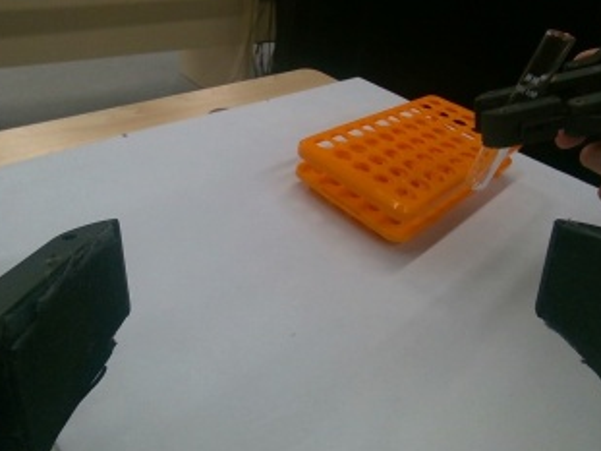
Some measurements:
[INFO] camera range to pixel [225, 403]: 229 millimeters
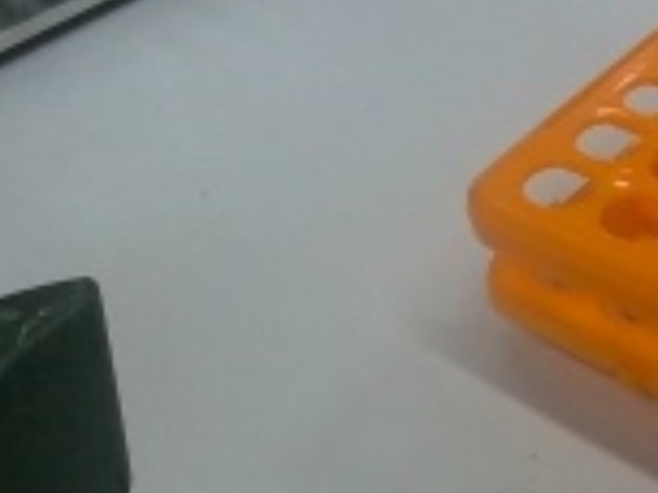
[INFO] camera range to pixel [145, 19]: 439 millimeters
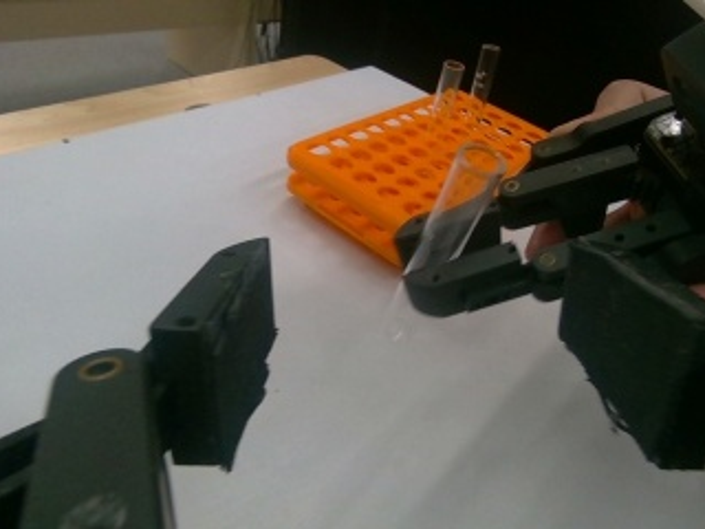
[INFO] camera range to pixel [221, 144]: 425 millimeters
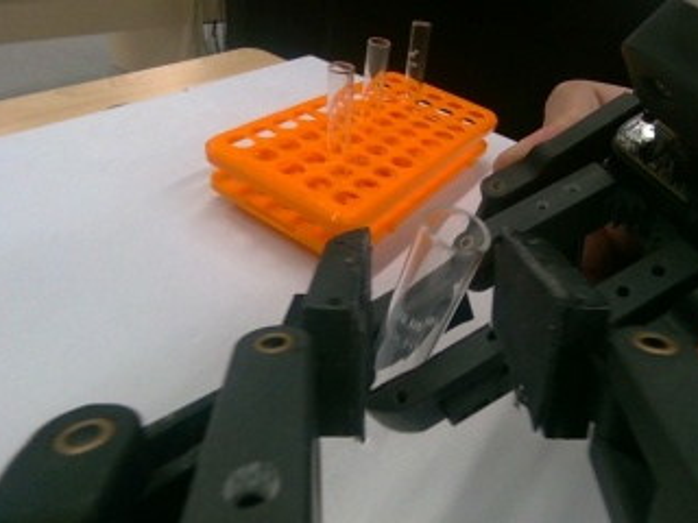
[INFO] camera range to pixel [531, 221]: 129 millimeters
